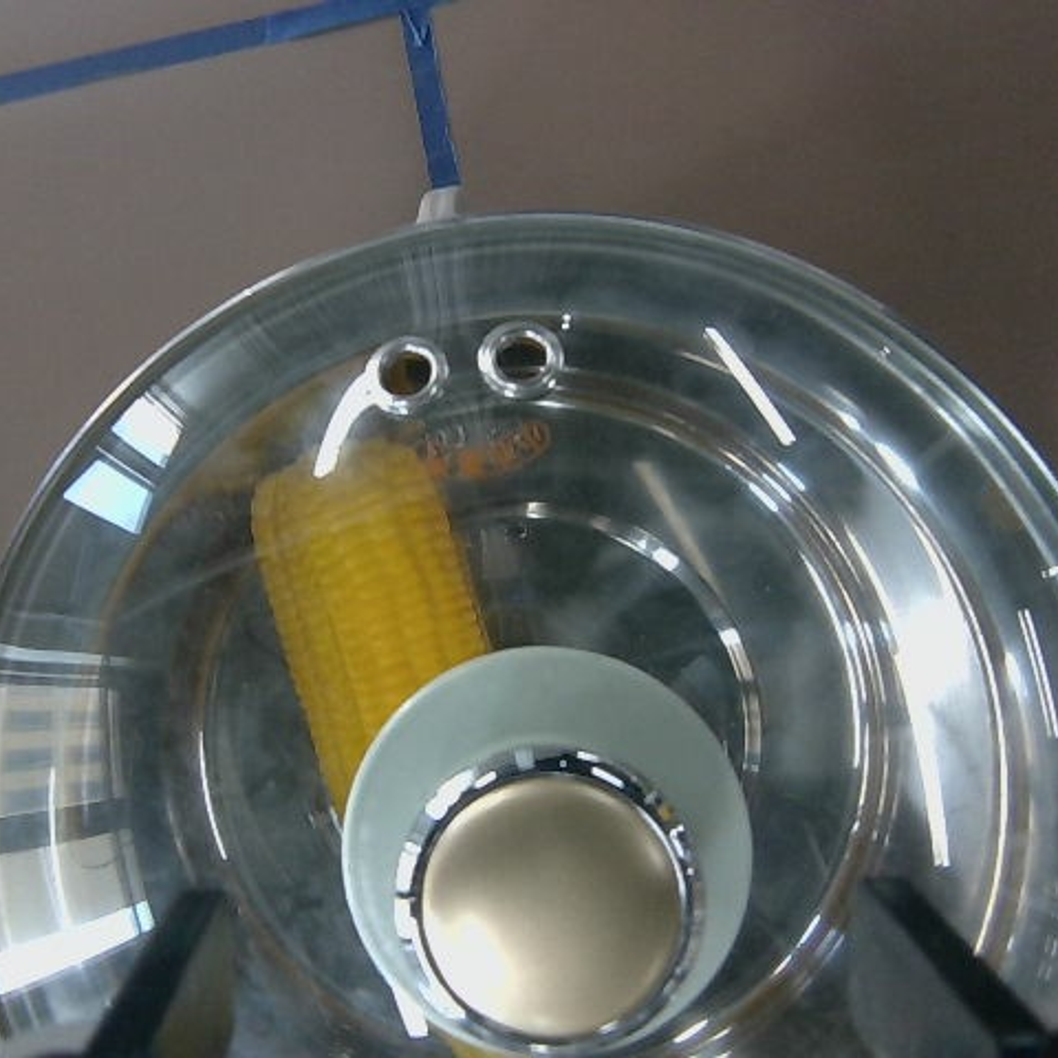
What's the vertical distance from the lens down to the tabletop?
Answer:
33.9 cm
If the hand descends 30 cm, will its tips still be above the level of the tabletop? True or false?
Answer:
false
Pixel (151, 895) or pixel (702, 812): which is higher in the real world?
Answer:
pixel (702, 812)
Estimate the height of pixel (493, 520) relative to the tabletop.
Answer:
4.9 cm
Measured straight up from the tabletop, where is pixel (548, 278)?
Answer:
13.0 cm
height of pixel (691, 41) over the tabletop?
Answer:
0.0 cm
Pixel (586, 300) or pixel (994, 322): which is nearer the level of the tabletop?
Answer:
pixel (994, 322)
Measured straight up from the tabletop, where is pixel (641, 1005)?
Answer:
19.3 cm
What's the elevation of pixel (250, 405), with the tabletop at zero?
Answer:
12.4 cm
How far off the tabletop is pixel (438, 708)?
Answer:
16.8 cm
